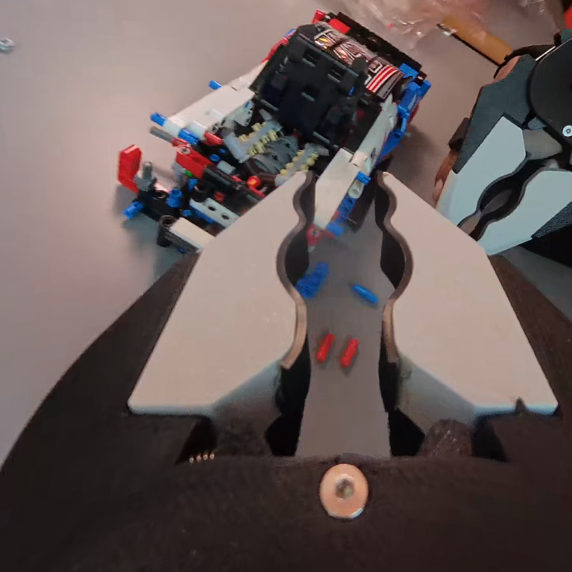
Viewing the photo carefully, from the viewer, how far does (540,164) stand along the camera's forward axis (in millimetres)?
220

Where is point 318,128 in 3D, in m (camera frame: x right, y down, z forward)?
(0.019, -0.092, 0.221)

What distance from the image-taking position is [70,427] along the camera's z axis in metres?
0.071

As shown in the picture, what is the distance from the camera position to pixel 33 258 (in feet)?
0.632

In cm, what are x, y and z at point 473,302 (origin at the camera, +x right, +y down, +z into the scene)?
(3.8, 0.3, 7.9)

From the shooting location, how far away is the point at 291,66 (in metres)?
0.204

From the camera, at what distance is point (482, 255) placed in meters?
0.089

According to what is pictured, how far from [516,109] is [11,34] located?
304mm

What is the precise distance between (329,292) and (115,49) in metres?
0.225

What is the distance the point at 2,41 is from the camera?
0.797ft

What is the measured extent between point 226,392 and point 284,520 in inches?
0.88

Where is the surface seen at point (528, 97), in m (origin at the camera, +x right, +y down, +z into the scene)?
(0.132, -0.102, 0.187)

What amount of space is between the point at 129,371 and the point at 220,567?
0.035m

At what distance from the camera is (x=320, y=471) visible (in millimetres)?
57

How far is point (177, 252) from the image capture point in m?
0.215

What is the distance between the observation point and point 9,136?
0.715 ft
